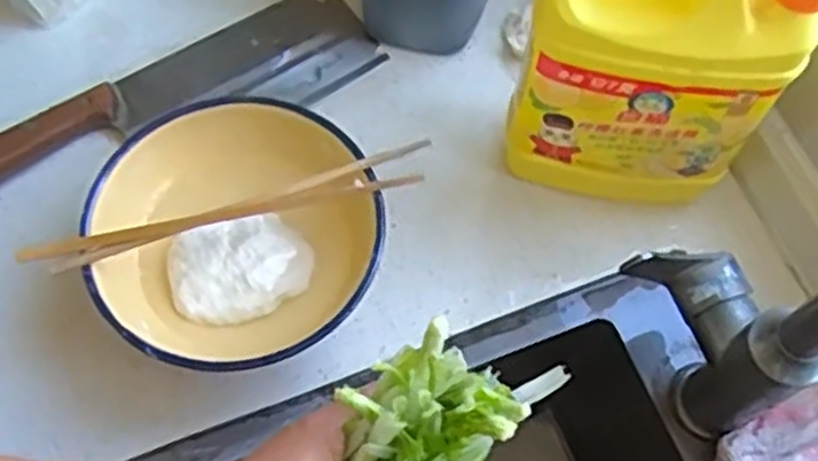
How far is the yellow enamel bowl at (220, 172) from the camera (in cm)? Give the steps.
Edge pixels: (79, 232), (386, 232)
Actual span ≈ 19.0 cm
Span in the image = 386 − 79 = 307 px
Focal length ≈ 860 px
Distance = focal length × actual span ÷ span in the image = 860 × 19.0 ÷ 307 = 53.2 cm
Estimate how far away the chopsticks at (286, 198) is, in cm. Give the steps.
Edge pixels: (14, 258), (427, 145)
Actual span ≈ 24.5 cm
Span in the image = √((427 − 14)² + (258 − 145)²) = 428 px
Distance = focal length × actual span ÷ span in the image = 860 × 24.5 ÷ 428 = 49.2 cm
